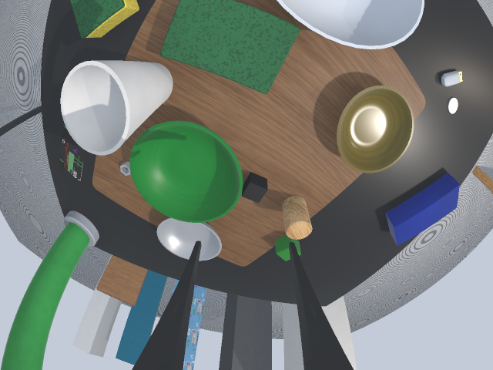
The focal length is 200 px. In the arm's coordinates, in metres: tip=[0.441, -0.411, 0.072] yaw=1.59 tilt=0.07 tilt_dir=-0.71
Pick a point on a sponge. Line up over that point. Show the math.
Sponge: at (229, 41)
Spot straight below the gripper: (250, 159)
Gap right in the picture: about -0.018 m
Gap up in the picture: about 0.124 m
Picture right, in the arm's axes = (cos(yaw), sin(yaw)) = (cos(1.59), sin(1.59)) = (-0.019, 1.000)
Picture up, in the arm's axes = (-sin(yaw), cos(yaw)) = (-1.000, -0.019)
Move = gap right * picture right + gap up * picture up = -0.018 * (-0.019, 1.000) + 0.124 * (-1.000, -0.019) = (-0.124, -0.020) m
New position = tip + move = (0.441, -0.411) + (-0.124, -0.020) = (0.317, -0.431) m
Distance to move = sqrt((-0.124)^2 + (-0.020)^2) = 0.126 m
Lined up before the move (within 0.02 m)? 0.126 >= 0.02, so no
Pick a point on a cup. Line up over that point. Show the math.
Cup: at (105, 102)
Spot straight below the gripper: (250, 159)
Gap right in the picture: about -0.131 m
Gap up in the picture: about 0.086 m
Picture right, in the arm's axes = (cos(yaw), sin(yaw)) = (cos(1.59), sin(1.59)) = (-0.019, 1.000)
Picture up, in the arm's axes = (-sin(yaw), cos(yaw)) = (-1.000, -0.019)
Move = gap right * picture right + gap up * picture up = -0.131 * (-0.019, 1.000) + 0.086 * (-1.000, -0.019) = (-0.084, -0.133) m
New position = tip + move = (0.441, -0.411) + (-0.084, -0.133) = (0.357, -0.544) m
Distance to move = sqrt((-0.084)^2 + (-0.133)^2) = 0.157 m
Lined up before the move (within 0.02 m)? 0.157 >= 0.02, so no
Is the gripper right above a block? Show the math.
Block: at (254, 187)
Spot straight below the gripper: (250, 159)
Gap right in the picture: about 0.005 m
Gap up in the picture: about -0.023 m
Picture right, in the arm's axes = (cos(yaw), sin(yaw)) = (cos(1.59), sin(1.59)) = (-0.019, 1.000)
Picture up, in the arm's axes = (-sin(yaw), cos(yaw)) = (-1.000, -0.019)
Move = gap right * picture right + gap up * picture up = 0.005 * (-0.019, 1.000) + (-0.023) * (-1.000, -0.019) = (0.023, 0.005) m
New position = tip + move = (0.441, -0.411) + (0.023, 0.005) = (0.464, -0.406) m
Distance to move = sqrt(0.023^2 + 0.005^2) = 0.024 m
Lined up (within 0.02 m)? 0.024 >= 0.02, so no
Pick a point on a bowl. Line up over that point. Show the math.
Bowl: at (186, 171)
Spot straight below the gripper: (250, 159)
Gap right in the picture: about -0.077 m
Gap up in the picture: about -0.017 m
Picture right, in the arm's axes = (cos(yaw), sin(yaw)) = (cos(1.59), sin(1.59)) = (-0.019, 1.000)
Picture up, in the arm's axes = (-sin(yaw), cos(yaw)) = (-1.000, -0.019)
Move = gap right * picture right + gap up * picture up = -0.077 * (-0.019, 1.000) + (-0.017) * (-1.000, -0.019) = (0.018, -0.077) m
New position = tip + move = (0.441, -0.411) + (0.018, -0.077) = (0.459, -0.488) m
Distance to move = sqrt(0.018^2 + (-0.077)^2) = 0.079 m
Lined up before the move (within 0.02 m)? 0.079 >= 0.02, so no
